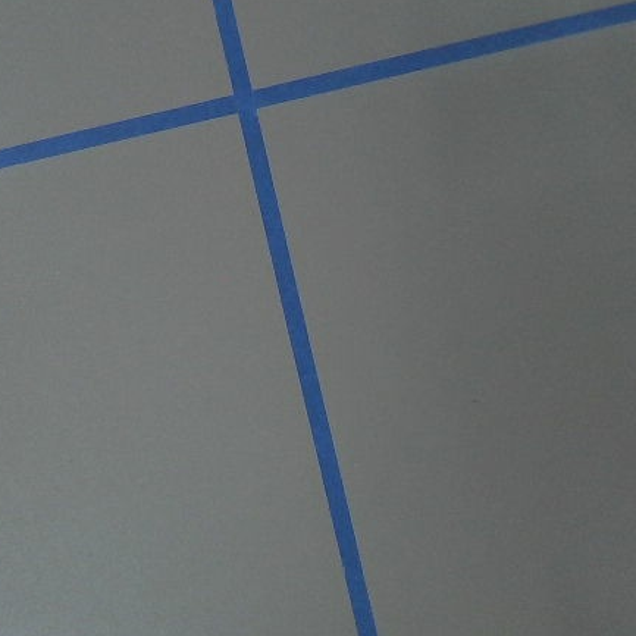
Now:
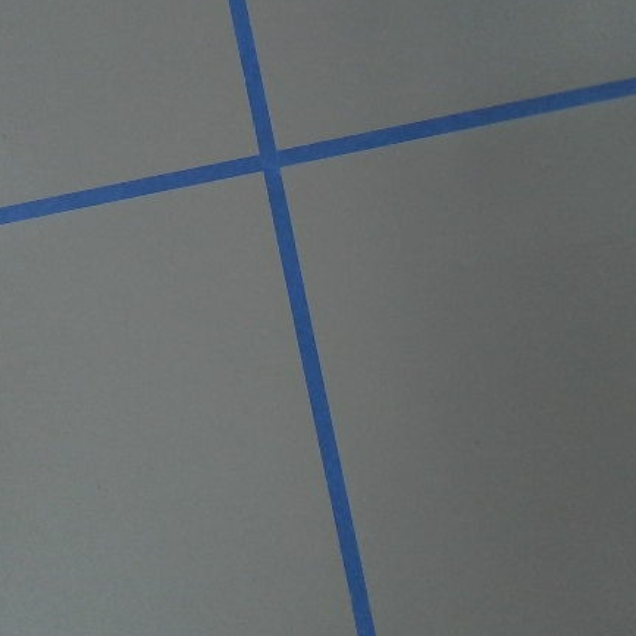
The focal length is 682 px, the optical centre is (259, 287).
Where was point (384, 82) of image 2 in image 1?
[366, 13]
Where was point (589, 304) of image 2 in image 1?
[590, 248]
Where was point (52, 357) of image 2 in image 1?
[14, 323]
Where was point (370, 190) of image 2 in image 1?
[354, 131]
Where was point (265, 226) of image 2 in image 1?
[241, 174]
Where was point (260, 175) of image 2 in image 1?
[235, 118]
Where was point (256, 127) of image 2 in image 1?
[228, 65]
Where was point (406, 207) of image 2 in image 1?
[393, 149]
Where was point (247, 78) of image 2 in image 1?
[217, 11]
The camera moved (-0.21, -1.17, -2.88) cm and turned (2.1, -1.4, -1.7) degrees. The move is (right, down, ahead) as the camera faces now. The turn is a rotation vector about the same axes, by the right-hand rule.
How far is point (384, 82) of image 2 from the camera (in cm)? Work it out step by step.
In image 1: (366, 13)
Lens distortion: small
Corrected for the turn = (366, 13) rotated by (-2.1, 1.4, 1.7) degrees = (389, 44)
Shift in y = 44 - 82 = -38 px
Pixels from centre = 44 - 287 = -243 px
Depth = (focal length · move down - pixels from centre · move ahead) / shift = (682 · (-1.17) - (-243) · (-2.88)) / (-38) = (-797.94 - 699.84) / (-38) = -1497.78 / (-38) = 39.4 cm
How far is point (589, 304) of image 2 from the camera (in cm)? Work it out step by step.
In image 1: (590, 248)
Lens distortion: small
Corrected for the turn = (590, 248) rotated by (-2.1, 1.4, 1.7) degrees = (611, 283)
Shift in x = 611 - 589 = 22 px
Pixels from centre = 611 - 259 = 352 px
Depth = (focal length · move right - pixels from centre · move ahead) / shift = (682 · (-0.21) - 352 · (-2.88)) / 22 = (-143.22 - (-1013.76)) / 22 = 870.54 / 22 = 39.6 cm
